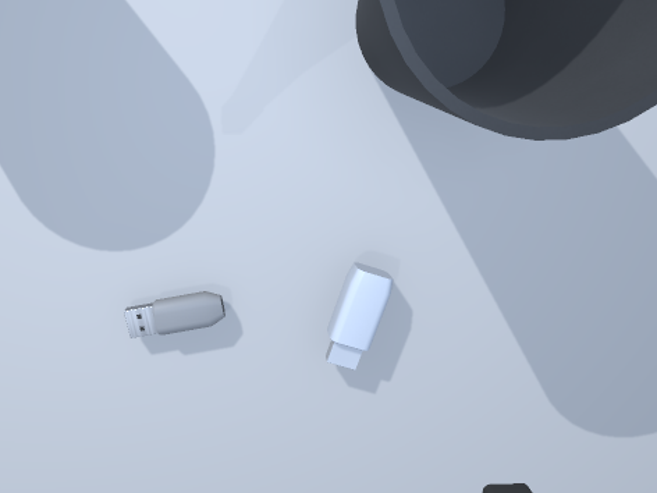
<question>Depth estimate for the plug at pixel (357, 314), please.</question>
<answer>I'd say 8.1 in.</answer>
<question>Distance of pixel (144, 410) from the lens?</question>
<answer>Somewhere near 8.6 in.</answer>
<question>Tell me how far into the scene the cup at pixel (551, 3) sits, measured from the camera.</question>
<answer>Estimated at 6.8 in.</answer>
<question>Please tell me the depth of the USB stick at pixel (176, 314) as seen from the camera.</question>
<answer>Its depth is about 7.9 in.</answer>
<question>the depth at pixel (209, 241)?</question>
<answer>About 8.0 in from the camera.</answer>
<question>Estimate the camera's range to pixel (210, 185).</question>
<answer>Pixel (210, 185) sits about 7.8 in away.</answer>
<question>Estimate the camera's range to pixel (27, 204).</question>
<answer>Somewhere near 7.5 in.</answer>
